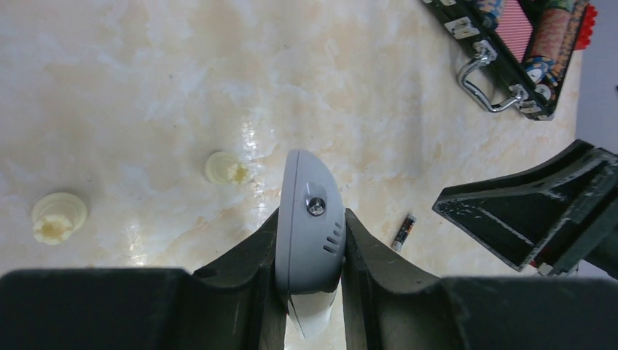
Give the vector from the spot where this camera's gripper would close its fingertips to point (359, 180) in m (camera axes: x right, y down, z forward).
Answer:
(0.044, -0.014, 0.156)

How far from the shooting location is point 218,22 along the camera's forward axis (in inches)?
8.39

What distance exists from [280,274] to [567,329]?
0.231 ft

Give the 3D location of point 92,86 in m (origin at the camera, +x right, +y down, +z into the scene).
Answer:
(-0.128, -0.051, 0.179)

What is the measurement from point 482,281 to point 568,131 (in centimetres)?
71.5

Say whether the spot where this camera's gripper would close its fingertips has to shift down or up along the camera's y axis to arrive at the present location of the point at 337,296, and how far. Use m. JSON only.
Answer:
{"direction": "down", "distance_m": 0.100}

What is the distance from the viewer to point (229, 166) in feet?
0.64

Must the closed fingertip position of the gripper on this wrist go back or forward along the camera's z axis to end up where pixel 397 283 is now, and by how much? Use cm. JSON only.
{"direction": "back", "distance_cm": 8.2}

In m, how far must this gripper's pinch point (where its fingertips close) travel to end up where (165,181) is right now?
0.12

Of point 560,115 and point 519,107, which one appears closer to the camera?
point 519,107

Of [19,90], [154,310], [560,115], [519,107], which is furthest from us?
[560,115]

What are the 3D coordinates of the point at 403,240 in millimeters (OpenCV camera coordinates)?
(97, 71, 342)

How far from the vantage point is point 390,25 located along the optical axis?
0.30 metres

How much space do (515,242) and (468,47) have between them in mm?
222

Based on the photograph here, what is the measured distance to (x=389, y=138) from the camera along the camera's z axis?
1.048ft

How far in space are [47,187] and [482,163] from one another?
45.5cm

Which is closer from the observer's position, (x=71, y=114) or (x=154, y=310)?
(x=154, y=310)

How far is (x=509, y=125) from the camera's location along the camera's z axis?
45.2 cm

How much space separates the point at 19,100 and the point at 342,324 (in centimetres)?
30.7

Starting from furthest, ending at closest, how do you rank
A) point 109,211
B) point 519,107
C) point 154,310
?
point 519,107
point 109,211
point 154,310

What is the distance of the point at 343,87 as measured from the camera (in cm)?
27.9

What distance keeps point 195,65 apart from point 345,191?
0.17m

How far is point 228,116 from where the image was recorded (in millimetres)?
226

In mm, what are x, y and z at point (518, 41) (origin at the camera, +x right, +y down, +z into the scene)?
(258, -168, 393)

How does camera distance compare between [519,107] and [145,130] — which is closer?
[145,130]

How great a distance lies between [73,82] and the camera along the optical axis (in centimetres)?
17.5

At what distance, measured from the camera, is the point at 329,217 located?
0.295 ft
